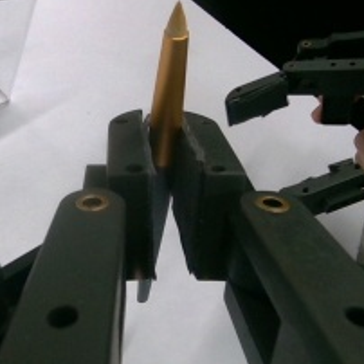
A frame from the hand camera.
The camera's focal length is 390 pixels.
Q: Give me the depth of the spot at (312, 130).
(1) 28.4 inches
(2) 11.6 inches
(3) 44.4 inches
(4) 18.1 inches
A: (4)
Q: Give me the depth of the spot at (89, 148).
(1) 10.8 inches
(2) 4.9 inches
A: (1)
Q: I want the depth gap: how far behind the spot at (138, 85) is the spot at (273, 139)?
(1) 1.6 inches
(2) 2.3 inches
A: (2)
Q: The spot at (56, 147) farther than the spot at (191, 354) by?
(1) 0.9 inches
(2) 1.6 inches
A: (2)
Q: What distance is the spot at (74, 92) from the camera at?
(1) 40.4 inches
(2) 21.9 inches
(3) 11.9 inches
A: (3)
